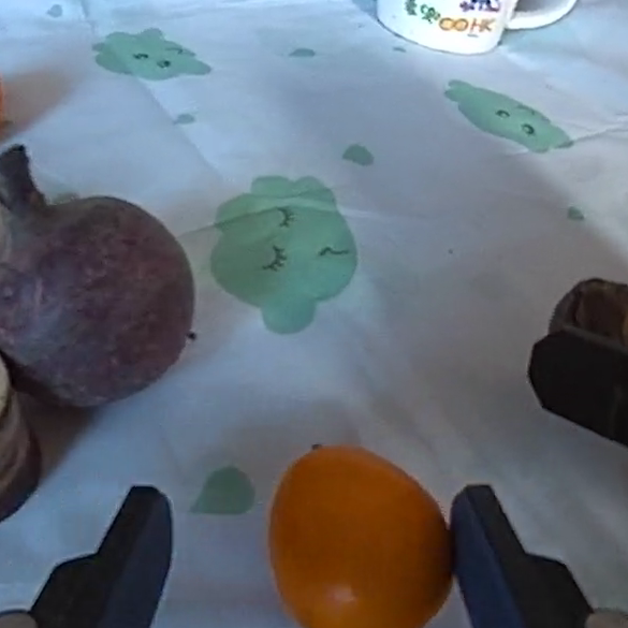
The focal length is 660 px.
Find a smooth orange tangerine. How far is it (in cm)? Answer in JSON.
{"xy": [359, 549], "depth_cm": 9.9}
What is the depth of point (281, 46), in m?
0.30
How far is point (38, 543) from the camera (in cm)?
12.6
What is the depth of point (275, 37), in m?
0.31
